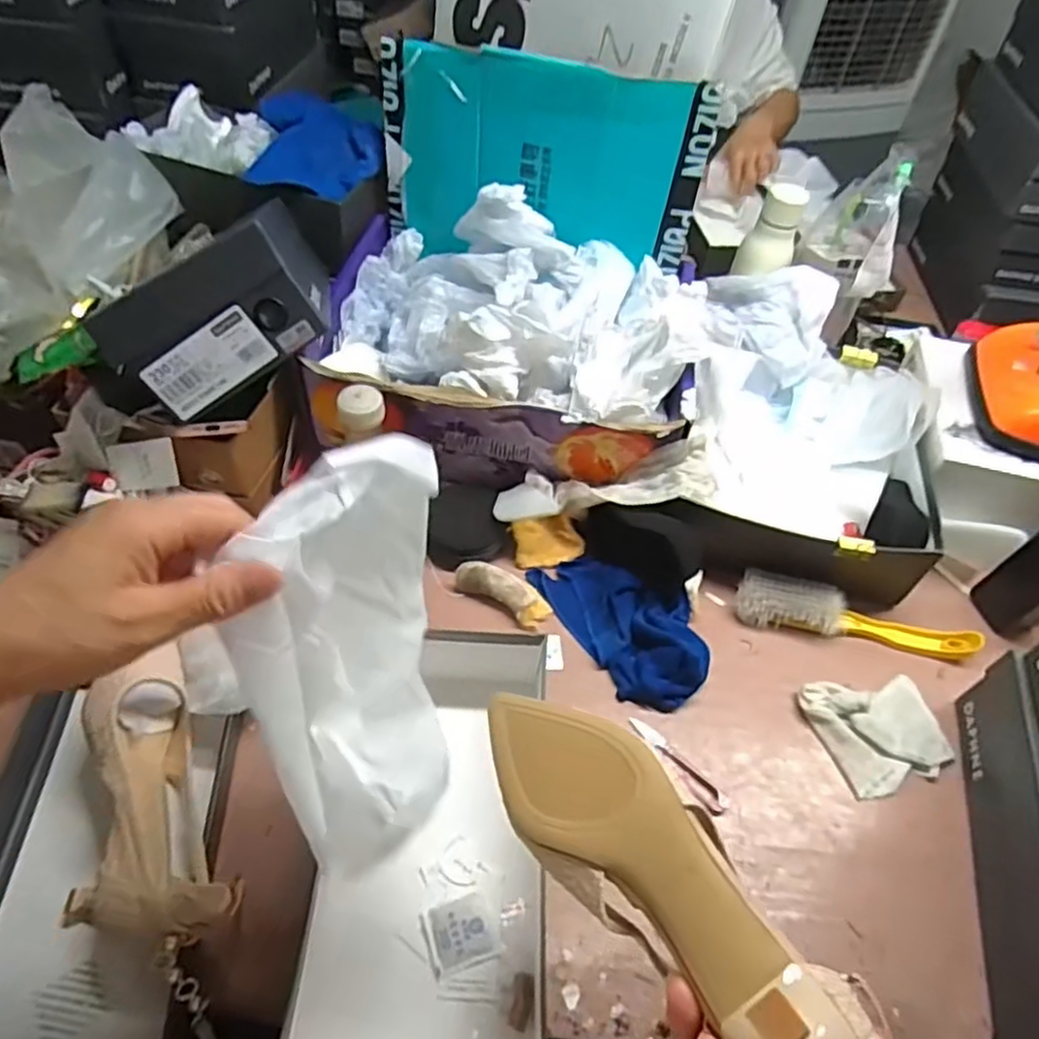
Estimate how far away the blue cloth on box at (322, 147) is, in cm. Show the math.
Endpoints: (259, 116), (383, 144)
Actual span ≈ 14.9 cm
Apparent span = sqrt((383 - 259)^2 + (144 - 116)^2) = 127 px
Focal length ≈ 690 px
Distance = focal length * actual span / apparent span = 690 * 14.9 / 127 = 81.0 cm
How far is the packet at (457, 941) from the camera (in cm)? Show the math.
Endpoints: (427, 945), (497, 917)
Actual span ≈ 5.5 cm
Apparent span = sqrt((497 - 427)^2 + (945 - 917)^2) = 75 px
Distance = focal length * actual span / apparent span = 690 * 5.5 / 75 = 50.6 cm
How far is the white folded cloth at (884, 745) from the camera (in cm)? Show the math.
Endpoints: (819, 681), (889, 796)
Actual span ≈ 12.2 cm
Apparent span = sqrt((889 - 819)^2 + (796 - 681)^2) = 135 px
Distance = focal length * actual span / apparent span = 690 * 12.2 / 135 = 62.4 cm
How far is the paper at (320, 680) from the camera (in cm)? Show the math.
Endpoints: (334, 449), (352, 874)
Actual span ≈ 23.7 cm
Apparent span = sqrt((352 - 334)^2 + (874 - 449)^2) = 425 px
Distance = focal length * actual span / apparent span = 690 * 23.7 / 425 = 38.5 cm
